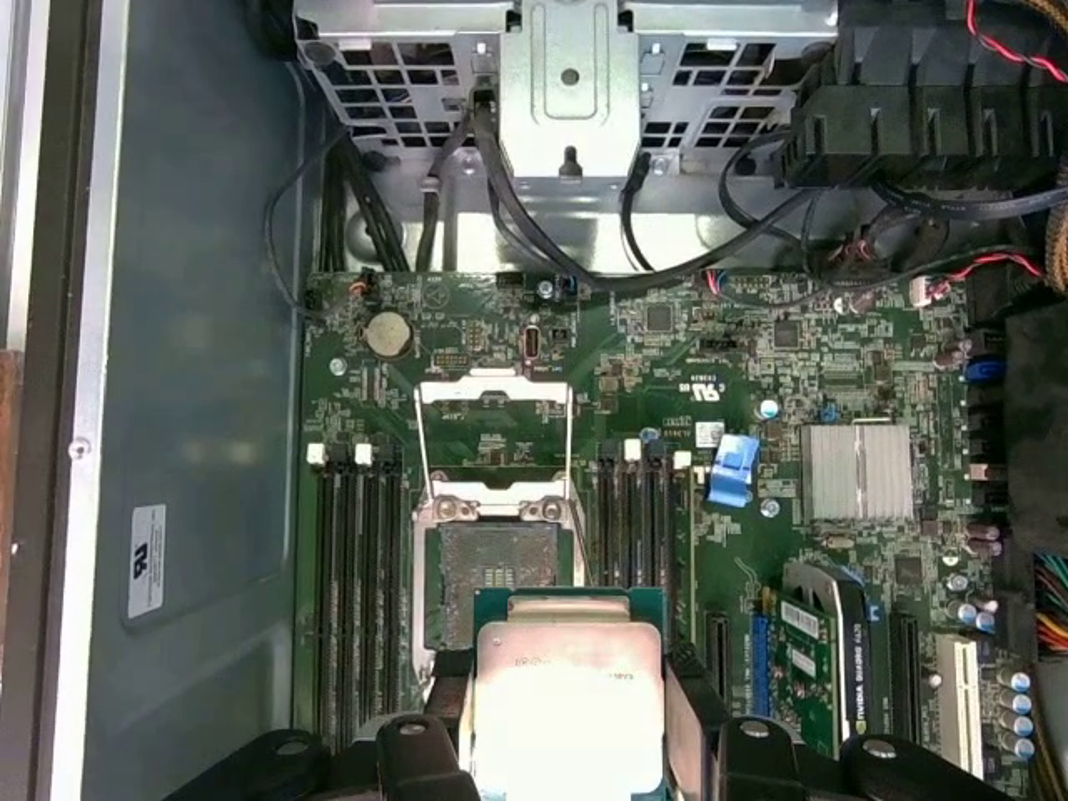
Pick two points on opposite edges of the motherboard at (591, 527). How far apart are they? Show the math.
Physical size ≈ 30.3 cm
Endpoints: (298, 516), (983, 543)
Size in pixels = √((983 − 298)² + (543 − 516)²) = 686 px
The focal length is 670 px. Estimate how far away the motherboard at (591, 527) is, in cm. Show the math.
Depth = focal length × physical size ÷ size in pixels = 670 × 30.3 ÷ 686 = 29.6 cm
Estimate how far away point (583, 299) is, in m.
0.304
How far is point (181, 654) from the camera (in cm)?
20.3
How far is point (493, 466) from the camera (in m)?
0.297
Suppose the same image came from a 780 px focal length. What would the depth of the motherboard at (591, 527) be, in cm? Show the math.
Depth = focal length × physical size ÷ size in pixels = 780 × 30.3 ÷ 686 = 34.5 cm
